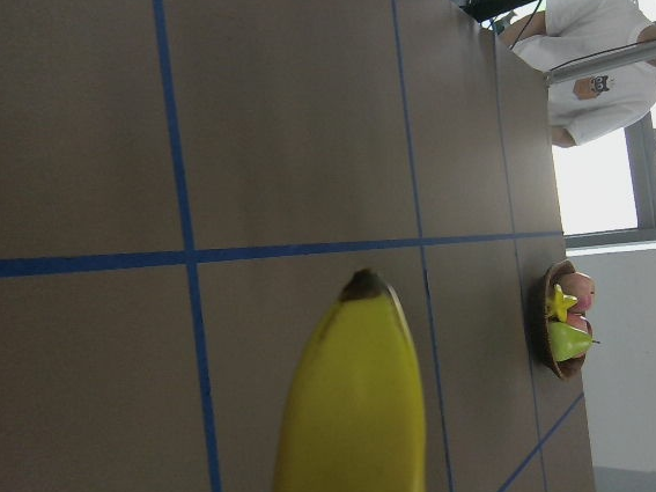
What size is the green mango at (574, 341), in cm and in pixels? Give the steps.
Actual span: about 8.3 cm
Opposite edges: (550, 341), (591, 341)
Apparent span = 591 - 550 = 41 px
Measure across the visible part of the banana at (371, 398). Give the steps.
Actual span: about 3.1 cm
Opposite edges: (288, 398), (422, 398)
Apparent span = 422 - 288 = 134 px
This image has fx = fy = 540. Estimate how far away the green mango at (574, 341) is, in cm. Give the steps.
Depth = focal length * actual span / apparent span = 540 * 8.3 / 41 = 109.3 cm
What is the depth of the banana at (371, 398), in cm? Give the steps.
Depth = focal length * actual span / apparent span = 540 * 3.1 / 134 = 12.5 cm
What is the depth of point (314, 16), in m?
0.567
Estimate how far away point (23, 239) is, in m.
0.310
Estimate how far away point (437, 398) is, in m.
0.704
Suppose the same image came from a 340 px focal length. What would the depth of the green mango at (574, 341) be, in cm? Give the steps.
Depth = focal length * actual span / apparent span = 340 * 8.3 / 41 = 68.8 cm
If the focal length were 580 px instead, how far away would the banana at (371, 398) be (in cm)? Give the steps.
Depth = focal length * actual span / apparent span = 580 * 3.1 / 134 = 13.4 cm
